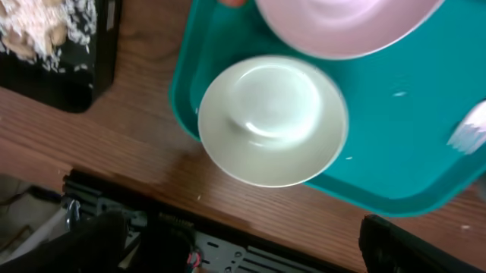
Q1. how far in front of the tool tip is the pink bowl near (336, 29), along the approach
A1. 130 mm

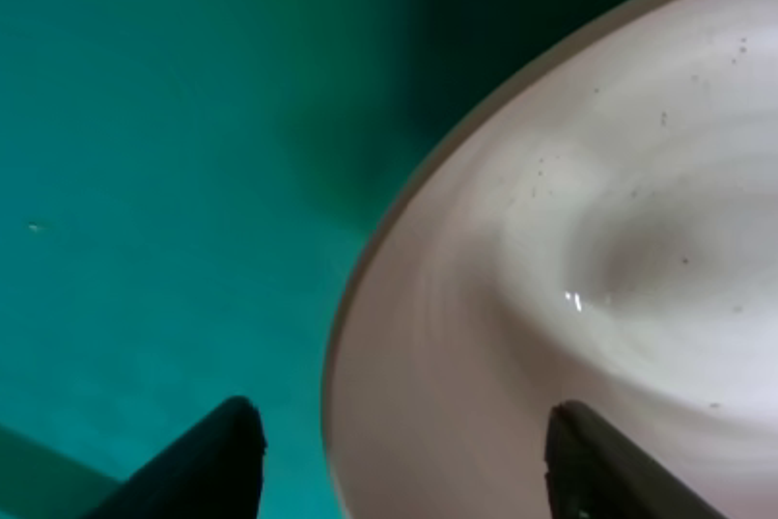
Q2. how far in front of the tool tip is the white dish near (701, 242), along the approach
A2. 22 mm

